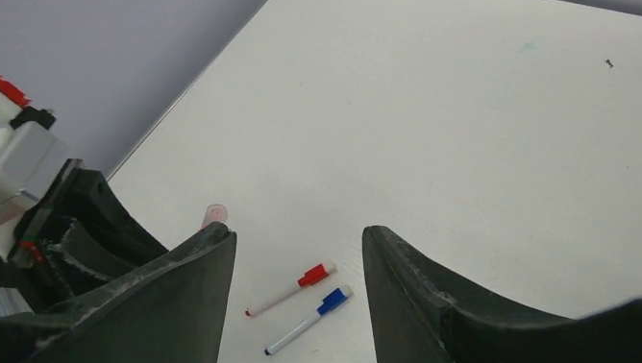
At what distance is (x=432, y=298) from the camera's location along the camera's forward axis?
0.080 metres

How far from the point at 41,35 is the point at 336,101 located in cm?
42.4

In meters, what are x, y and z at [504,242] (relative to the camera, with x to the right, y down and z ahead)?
(0.177, 0.059, 0.408)

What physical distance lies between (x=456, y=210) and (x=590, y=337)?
1.363 ft

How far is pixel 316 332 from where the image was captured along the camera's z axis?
43.3cm

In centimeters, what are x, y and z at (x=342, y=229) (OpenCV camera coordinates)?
(2.4, 5.4, 47.6)

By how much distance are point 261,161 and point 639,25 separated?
18.19 inches

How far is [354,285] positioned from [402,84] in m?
0.264

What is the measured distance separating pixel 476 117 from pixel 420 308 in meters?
0.439

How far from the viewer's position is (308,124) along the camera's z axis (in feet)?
1.854

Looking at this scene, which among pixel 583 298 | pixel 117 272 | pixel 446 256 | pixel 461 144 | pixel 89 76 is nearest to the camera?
pixel 117 272

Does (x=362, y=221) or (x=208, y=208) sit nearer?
(x=362, y=221)

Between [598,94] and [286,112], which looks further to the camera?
[286,112]

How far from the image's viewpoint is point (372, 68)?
22.38 inches

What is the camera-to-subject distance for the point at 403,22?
58.7cm

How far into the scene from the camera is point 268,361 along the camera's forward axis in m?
0.437

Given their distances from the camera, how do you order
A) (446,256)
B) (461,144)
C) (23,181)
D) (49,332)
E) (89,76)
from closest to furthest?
(49,332) < (23,181) < (446,256) < (461,144) < (89,76)

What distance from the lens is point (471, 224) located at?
0.427 metres

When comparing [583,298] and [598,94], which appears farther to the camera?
[598,94]

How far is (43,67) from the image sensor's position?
0.579 metres

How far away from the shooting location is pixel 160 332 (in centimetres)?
7.4

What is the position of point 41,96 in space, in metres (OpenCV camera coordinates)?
(-0.415, -0.127, 0.595)

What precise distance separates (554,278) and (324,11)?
19.64 inches
